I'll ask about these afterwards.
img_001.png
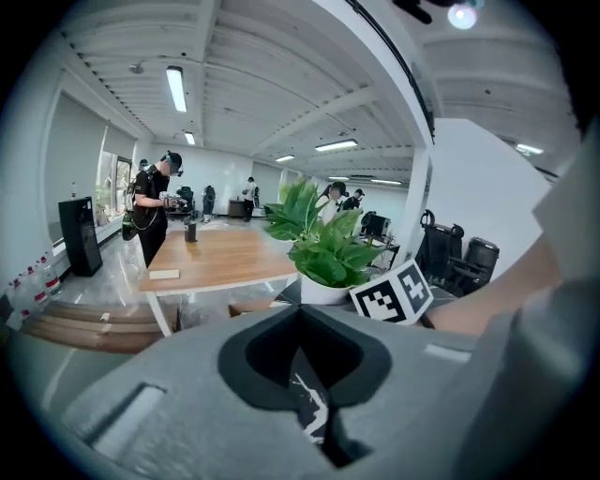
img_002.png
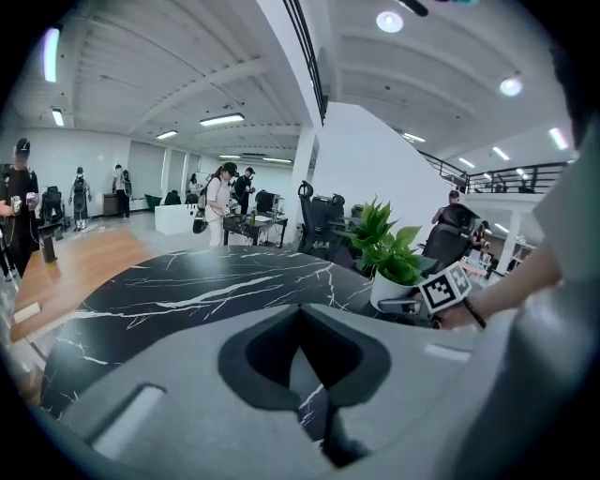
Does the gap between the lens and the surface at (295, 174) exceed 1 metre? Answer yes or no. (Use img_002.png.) yes
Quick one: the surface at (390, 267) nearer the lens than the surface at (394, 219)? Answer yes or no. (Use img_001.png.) yes
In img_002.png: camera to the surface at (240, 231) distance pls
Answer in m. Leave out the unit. 1.60
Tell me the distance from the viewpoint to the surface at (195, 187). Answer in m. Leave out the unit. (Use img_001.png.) 4.04
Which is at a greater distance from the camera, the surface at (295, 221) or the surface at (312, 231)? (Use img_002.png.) surface at (295, 221)
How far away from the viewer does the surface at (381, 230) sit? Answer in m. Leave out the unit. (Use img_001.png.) 3.02
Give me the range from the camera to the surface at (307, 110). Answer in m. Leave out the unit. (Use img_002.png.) 1.79
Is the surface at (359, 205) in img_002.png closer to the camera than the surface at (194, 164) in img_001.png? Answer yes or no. yes
